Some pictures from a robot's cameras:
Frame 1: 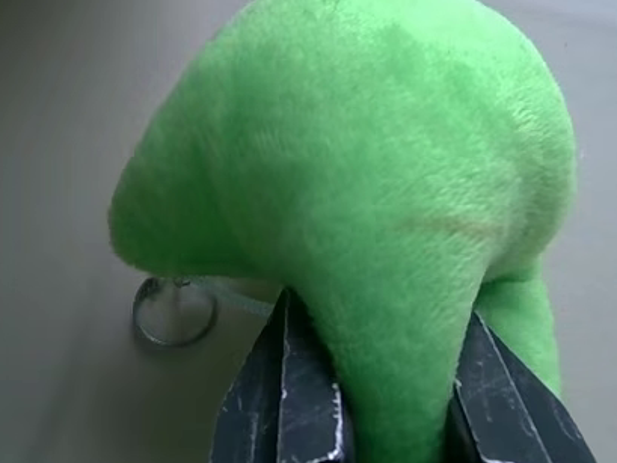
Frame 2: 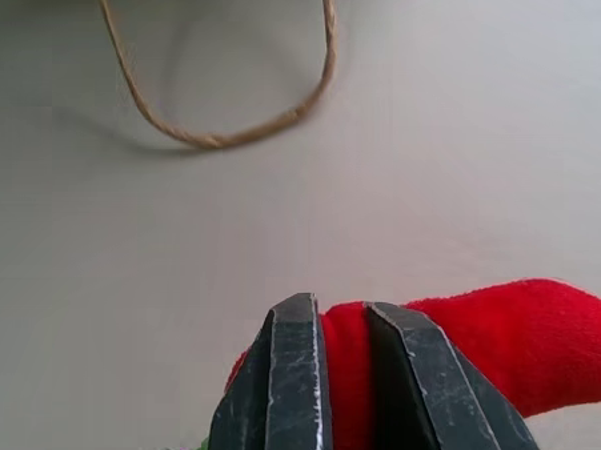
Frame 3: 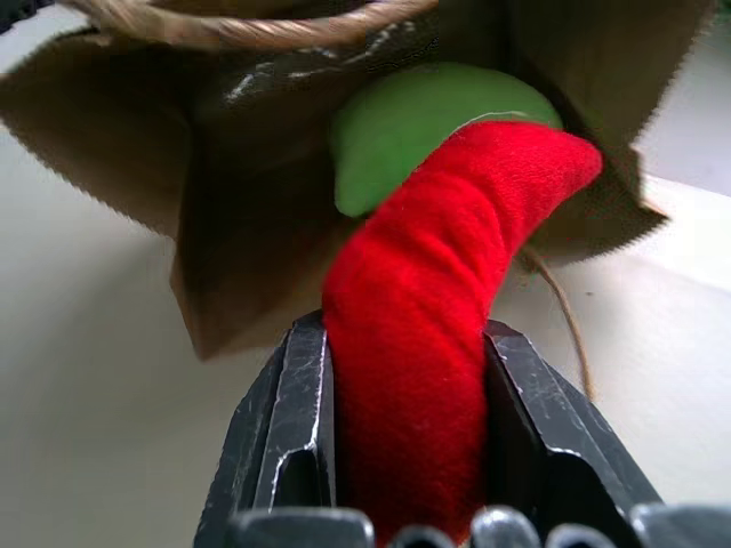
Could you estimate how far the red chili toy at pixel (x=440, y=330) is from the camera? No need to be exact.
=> 7 centimetres
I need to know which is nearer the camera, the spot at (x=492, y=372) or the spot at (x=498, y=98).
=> The spot at (x=492, y=372)
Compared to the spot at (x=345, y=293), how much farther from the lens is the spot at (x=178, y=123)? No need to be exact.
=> 10 centimetres
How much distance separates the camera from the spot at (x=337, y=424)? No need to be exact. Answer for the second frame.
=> 8 centimetres
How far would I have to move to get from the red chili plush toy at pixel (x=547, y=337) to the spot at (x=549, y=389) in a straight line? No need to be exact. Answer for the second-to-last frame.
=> 1 centimetre
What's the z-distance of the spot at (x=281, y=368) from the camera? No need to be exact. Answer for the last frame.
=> 7 centimetres
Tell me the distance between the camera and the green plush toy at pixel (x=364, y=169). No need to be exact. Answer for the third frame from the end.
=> 7 centimetres
